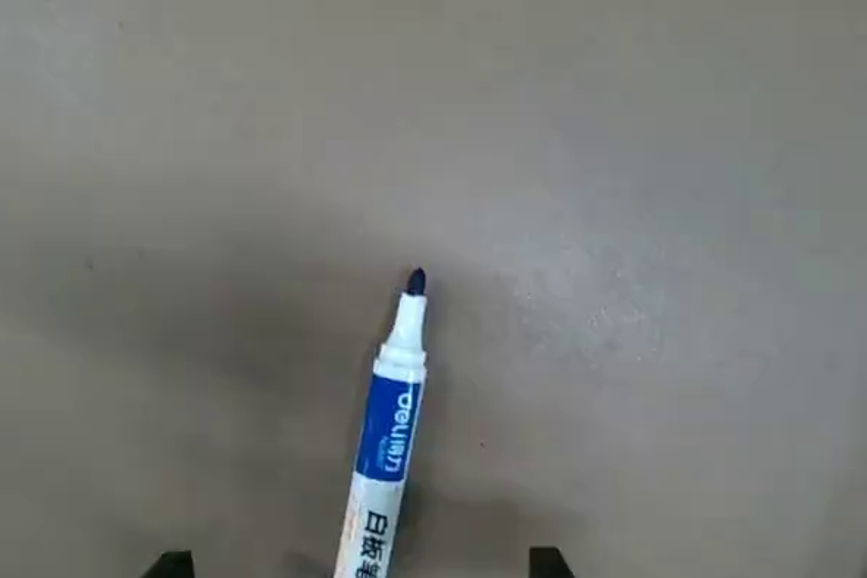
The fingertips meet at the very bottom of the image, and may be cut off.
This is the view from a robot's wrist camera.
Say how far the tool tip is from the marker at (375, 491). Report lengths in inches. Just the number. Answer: 0.7
